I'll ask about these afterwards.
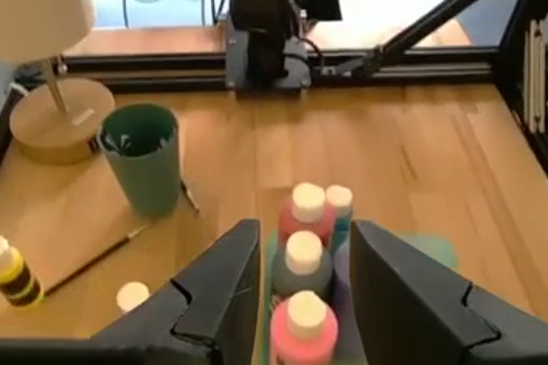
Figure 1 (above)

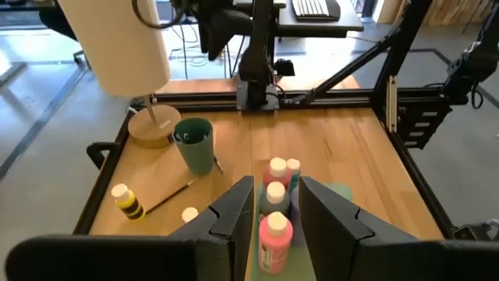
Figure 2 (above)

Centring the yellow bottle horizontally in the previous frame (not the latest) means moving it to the right.
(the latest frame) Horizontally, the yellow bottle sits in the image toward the left.
